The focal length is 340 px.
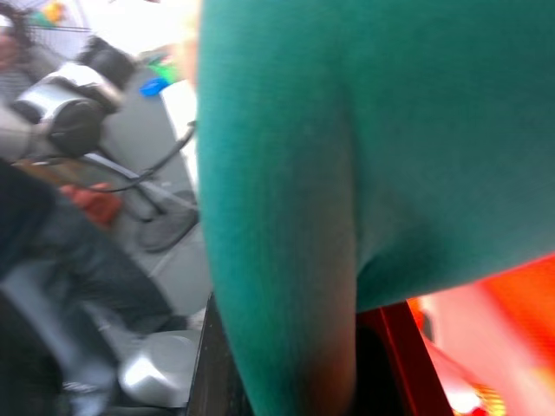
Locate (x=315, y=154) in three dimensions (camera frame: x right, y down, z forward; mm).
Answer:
(7, -9, 55)

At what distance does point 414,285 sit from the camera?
6.6 centimetres

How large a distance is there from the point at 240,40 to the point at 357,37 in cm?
1.9

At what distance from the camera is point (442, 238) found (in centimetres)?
6.4

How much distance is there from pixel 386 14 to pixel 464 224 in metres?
0.039

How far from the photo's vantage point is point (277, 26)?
53 millimetres

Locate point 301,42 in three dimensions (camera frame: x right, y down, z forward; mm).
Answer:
(4, -26, 53)

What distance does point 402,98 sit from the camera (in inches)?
2.25

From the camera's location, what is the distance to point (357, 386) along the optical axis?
6.2 cm

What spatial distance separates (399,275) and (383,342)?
0.042ft

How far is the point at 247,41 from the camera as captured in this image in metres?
0.052

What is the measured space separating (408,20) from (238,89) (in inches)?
1.19

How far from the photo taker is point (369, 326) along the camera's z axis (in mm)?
64

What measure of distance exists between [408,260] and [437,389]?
0.022 m

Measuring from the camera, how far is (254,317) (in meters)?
0.055

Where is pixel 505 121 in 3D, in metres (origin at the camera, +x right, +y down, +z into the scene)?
(0.041, -0.015, 0.059)

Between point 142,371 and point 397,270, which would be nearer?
point 397,270

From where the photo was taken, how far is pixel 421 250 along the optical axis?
0.065 m

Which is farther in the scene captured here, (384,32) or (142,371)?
(142,371)
